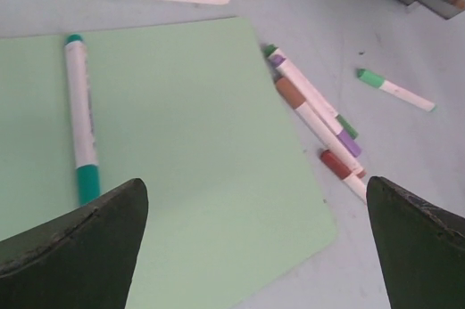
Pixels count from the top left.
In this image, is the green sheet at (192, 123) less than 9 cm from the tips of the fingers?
No
